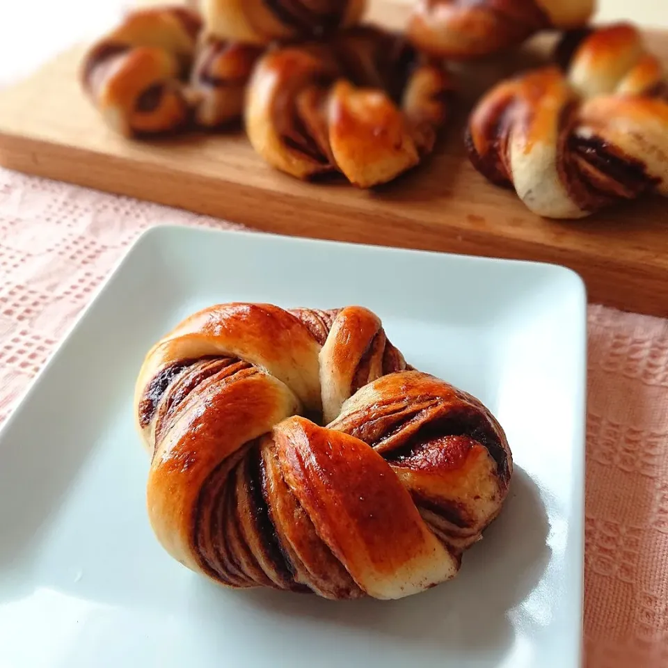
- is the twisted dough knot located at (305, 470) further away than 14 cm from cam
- Yep
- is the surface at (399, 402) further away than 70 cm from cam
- Nope
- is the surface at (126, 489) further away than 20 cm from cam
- Yep
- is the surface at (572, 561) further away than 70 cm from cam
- Nope
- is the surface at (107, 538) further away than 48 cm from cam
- Nope
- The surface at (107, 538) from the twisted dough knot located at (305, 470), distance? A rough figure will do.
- 0.07 m
